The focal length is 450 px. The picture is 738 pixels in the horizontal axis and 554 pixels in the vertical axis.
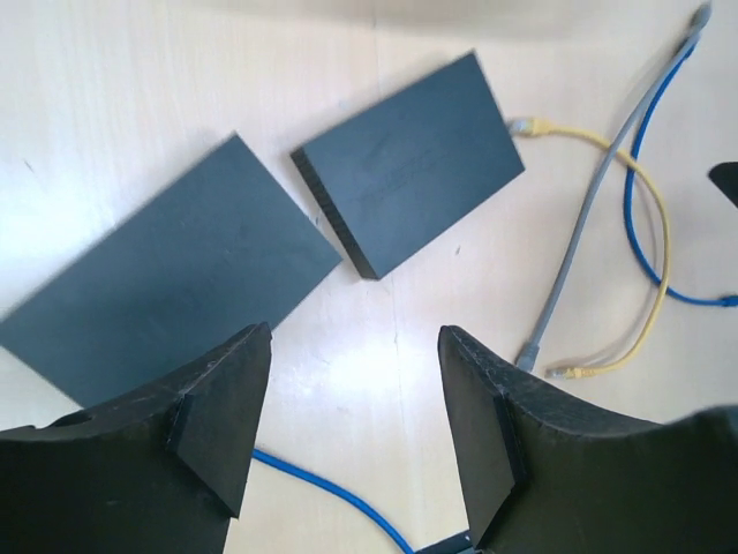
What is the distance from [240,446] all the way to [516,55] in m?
0.383

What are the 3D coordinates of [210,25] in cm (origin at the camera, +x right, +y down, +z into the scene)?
(-9.7, -15.5, 26.9)

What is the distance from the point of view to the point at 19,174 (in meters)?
0.229

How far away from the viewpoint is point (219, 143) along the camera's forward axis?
0.274 m

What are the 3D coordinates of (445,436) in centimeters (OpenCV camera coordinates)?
(5.8, 12.2, 35.7)

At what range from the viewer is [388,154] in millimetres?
299

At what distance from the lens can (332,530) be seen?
314mm

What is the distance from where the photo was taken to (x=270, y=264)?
10.46 inches

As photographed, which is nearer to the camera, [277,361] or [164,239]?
[164,239]

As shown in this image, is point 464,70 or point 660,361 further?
point 660,361

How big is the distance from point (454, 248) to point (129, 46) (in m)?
0.250

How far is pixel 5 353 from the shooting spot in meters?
0.228

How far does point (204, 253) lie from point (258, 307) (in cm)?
4.3

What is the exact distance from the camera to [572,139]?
1.354 feet

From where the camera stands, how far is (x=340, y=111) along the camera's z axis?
309 millimetres

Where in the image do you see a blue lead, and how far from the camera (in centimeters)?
[336,491], 31.0 centimeters

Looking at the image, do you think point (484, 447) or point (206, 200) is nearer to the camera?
point (484, 447)

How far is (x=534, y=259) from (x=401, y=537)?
9.85 inches
